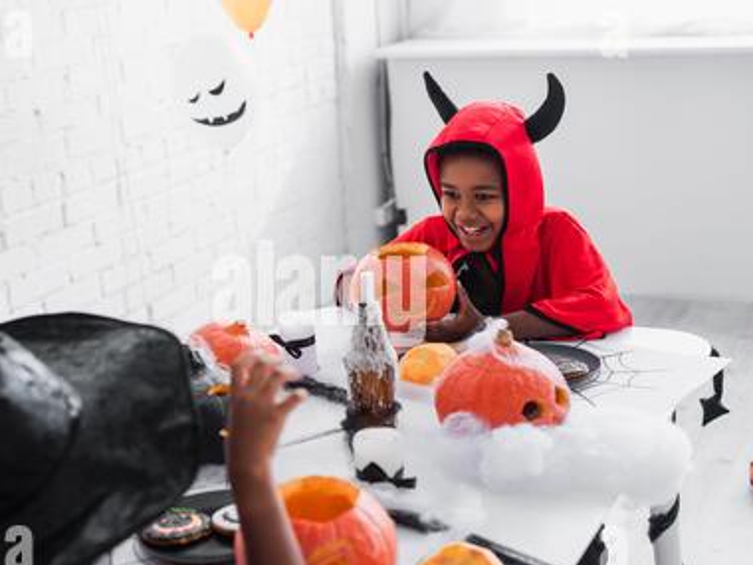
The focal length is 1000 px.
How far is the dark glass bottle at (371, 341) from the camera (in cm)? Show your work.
Endpoints: (371, 271), (371, 427)
Real span ~ 24.3 cm
Span in pixels = 427 - 271 = 156 px
Depth = focal length * real span / span in pixels = 1000 * 24.3 / 156 = 155.8 cm
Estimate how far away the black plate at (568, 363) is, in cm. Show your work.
Endpoints: (534, 341), (581, 389)
Real span ~ 12.1 cm
Span in pixels = sqrt((581 - 534)**2 + (389 - 341)**2) = 67 px
Depth = focal length * real span / span in pixels = 1000 * 12.1 / 67 = 180.6 cm
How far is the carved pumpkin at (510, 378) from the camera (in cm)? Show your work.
Endpoints: (432, 395), (570, 394)
Real span ~ 19.6 cm
Span in pixels = sqrt((570 - 432)**2 + (395 - 394)**2) = 138 px
Depth = focal length * real span / span in pixels = 1000 * 19.6 / 138 = 142.0 cm
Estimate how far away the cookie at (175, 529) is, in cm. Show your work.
Endpoints: (139, 534), (211, 525)
Real span ~ 9.0 cm
Span in pixels = sqrt((211 - 139)**2 + (534 - 525)**2) = 73 px
Depth = focal length * real span / span in pixels = 1000 * 9.0 / 73 = 123.3 cm
